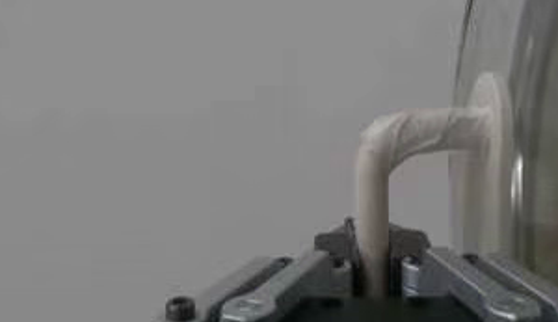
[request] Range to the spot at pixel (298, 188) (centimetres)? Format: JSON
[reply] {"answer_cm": 50.6}
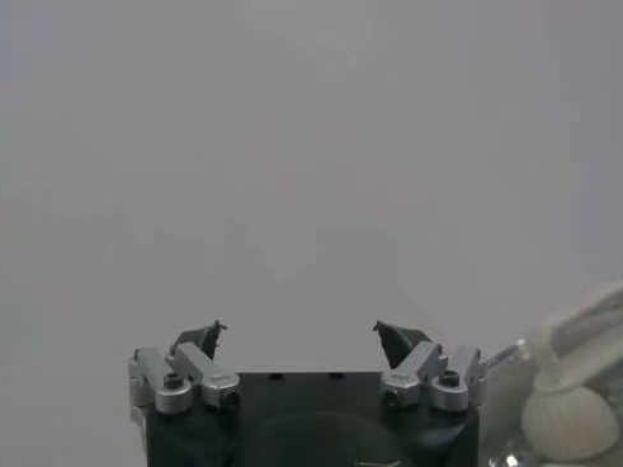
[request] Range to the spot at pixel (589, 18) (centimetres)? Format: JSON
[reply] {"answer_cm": 52.6}
